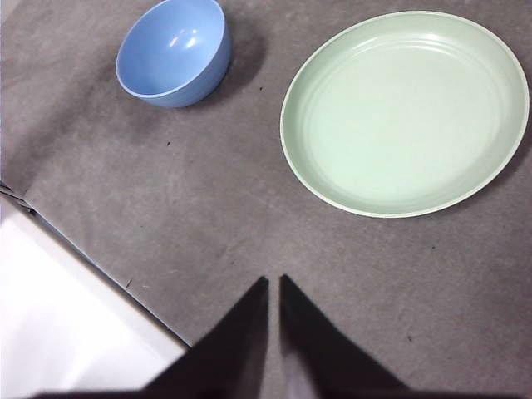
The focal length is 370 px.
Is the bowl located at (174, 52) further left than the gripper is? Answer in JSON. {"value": true}
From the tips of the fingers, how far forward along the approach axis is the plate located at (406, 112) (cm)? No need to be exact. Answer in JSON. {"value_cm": 24}
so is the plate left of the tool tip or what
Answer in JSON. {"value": false}
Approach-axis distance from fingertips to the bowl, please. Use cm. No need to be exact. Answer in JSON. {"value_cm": 40}
